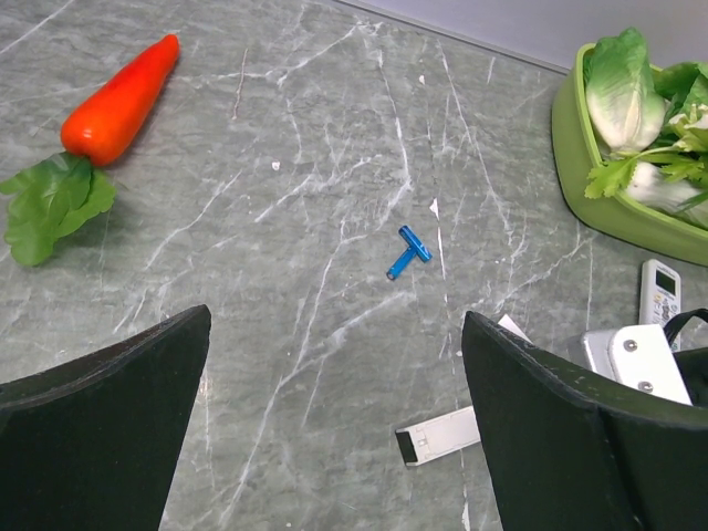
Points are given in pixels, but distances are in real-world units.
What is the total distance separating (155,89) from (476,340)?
0.399 meters

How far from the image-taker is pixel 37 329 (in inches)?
12.27

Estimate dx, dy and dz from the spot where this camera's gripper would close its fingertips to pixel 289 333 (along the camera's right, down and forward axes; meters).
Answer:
(-0.048, 0.038, 0.221)

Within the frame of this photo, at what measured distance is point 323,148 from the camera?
18.20 inches

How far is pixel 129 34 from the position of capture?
0.440 m

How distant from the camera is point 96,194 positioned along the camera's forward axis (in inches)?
12.63

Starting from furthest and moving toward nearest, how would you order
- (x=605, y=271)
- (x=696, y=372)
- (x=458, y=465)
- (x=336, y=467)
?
(x=605, y=271) > (x=458, y=465) > (x=336, y=467) > (x=696, y=372)

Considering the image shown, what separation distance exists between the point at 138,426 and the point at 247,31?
1.664 feet

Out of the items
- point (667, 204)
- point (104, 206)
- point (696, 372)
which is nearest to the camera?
point (696, 372)

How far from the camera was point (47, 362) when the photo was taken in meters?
0.305

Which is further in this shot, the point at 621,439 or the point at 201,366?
the point at 201,366

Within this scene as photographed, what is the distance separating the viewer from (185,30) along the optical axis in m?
0.467

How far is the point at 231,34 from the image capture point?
0.486 meters

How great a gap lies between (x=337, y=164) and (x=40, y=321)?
29.8cm

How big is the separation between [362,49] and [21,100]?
1.216 ft

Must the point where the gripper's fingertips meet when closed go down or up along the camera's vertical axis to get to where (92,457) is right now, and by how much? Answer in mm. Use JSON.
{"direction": "down", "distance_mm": 19}

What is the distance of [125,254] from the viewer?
35.2 cm

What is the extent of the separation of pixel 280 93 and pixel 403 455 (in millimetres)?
385

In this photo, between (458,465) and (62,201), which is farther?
(458,465)

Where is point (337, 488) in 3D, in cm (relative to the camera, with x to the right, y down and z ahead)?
(-1.1, 17.1, 33.4)

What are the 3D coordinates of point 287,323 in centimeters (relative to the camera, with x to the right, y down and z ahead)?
(-5.6, 4.8, 37.3)

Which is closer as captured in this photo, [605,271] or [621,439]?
[621,439]

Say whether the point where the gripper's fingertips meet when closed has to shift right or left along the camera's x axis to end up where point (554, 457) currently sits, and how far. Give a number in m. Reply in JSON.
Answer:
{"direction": "right", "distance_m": 0.044}

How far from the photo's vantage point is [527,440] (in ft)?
0.306

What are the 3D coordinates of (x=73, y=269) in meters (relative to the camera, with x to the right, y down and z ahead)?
(-0.218, 0.001, 0.335)

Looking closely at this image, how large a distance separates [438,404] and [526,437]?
30.8 cm

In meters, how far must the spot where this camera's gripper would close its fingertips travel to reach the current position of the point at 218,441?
0.224
